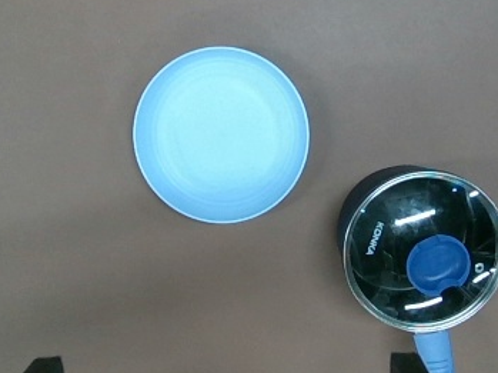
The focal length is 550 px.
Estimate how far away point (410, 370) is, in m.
0.13
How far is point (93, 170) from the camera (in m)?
0.65
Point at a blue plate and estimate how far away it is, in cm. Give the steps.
Position in the image: (223, 135)
Edges: (133, 135), (310, 135)
Size in the image = 310 - 133 = 177 px
Physical size ≈ 20.0 cm
Distance from the camera = focal length × physical size / size in the image = 550 × 20.0 / 177 = 62.1 cm
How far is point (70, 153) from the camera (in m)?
0.65
